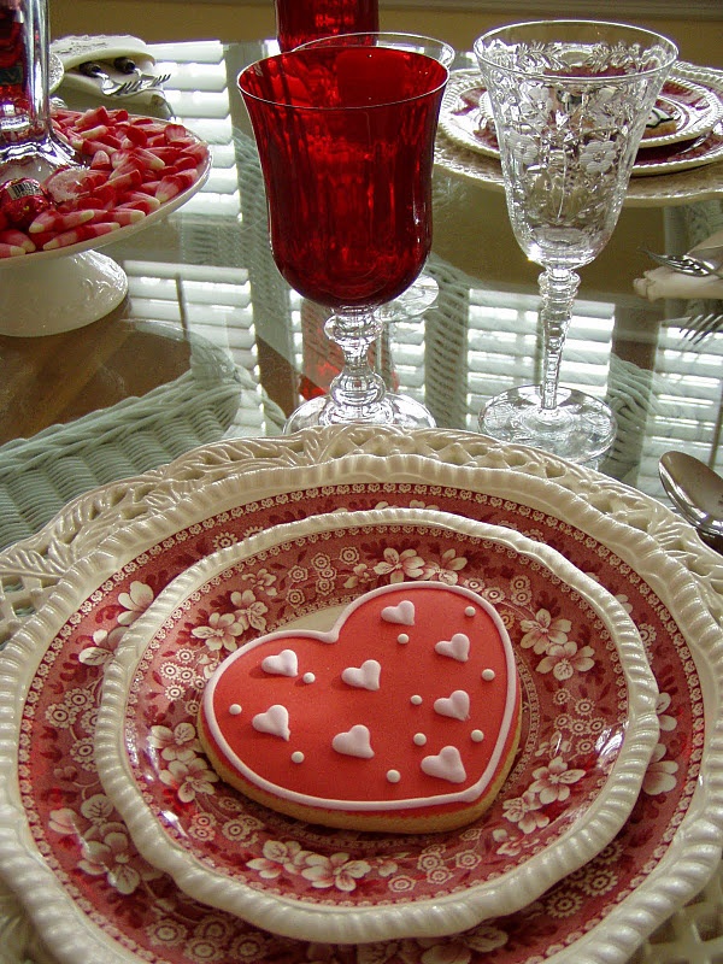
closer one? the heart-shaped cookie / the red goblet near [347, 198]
It's the heart-shaped cookie.
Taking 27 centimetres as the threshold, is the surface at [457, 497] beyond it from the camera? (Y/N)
Y
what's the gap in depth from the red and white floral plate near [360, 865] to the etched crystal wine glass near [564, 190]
Roughly 19.5 centimetres.
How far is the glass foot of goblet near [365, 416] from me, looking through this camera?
Close to 74.5 centimetres.
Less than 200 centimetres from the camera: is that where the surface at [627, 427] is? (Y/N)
Y
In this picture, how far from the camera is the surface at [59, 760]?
Around 51.6 centimetres.
